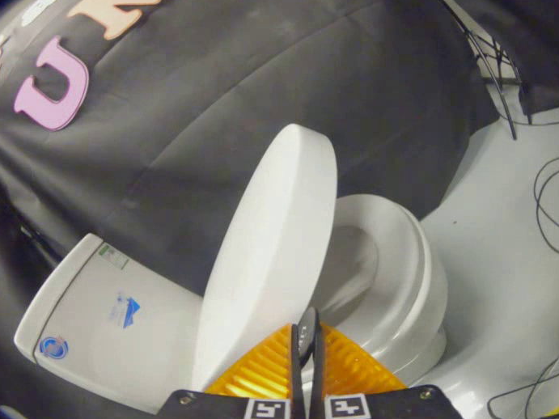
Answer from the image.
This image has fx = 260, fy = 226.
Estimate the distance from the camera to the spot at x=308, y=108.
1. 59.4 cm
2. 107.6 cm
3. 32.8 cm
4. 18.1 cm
1. 59.4 cm
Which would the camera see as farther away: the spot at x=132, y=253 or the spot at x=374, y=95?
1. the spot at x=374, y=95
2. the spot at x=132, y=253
2. the spot at x=132, y=253
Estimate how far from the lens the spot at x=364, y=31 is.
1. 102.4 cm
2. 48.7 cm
2. 48.7 cm
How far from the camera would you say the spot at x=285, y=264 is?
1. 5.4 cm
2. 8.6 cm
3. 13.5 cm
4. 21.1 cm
3. 13.5 cm
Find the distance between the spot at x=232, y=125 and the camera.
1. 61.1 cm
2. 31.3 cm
1. 61.1 cm
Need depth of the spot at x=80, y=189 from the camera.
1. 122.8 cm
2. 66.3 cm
2. 66.3 cm
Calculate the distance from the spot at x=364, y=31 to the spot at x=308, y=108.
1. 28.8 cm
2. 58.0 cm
1. 28.8 cm
